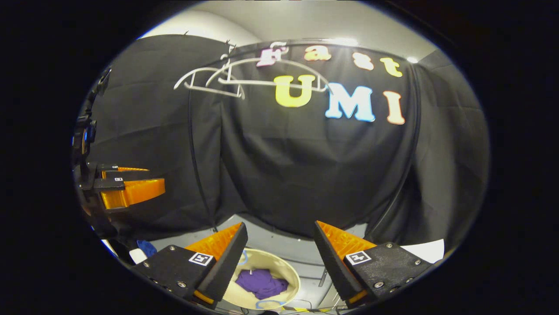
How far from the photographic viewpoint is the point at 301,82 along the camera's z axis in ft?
3.17

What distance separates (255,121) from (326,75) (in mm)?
726

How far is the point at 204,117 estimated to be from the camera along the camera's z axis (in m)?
1.06

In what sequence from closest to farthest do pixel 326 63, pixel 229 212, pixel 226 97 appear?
1. pixel 326 63
2. pixel 226 97
3. pixel 229 212

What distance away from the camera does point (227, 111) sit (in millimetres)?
1181

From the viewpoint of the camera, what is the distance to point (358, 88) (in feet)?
2.65

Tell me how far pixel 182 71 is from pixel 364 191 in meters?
1.81

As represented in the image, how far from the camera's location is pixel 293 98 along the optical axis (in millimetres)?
990

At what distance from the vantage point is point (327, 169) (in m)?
0.93

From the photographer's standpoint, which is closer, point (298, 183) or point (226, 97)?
point (298, 183)

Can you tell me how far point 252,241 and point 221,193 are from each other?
618 mm

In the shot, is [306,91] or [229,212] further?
[229,212]

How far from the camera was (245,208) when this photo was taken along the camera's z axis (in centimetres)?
129.4

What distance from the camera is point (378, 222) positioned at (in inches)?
14.45

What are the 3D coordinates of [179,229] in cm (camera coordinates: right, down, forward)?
(-90.1, 72.7, 86.3)

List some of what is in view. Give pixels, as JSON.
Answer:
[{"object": "hamper", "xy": [278, 261]}]

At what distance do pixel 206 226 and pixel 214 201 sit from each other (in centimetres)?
30.9

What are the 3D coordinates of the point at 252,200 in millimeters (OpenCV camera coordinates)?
(-244, 436, 1197)
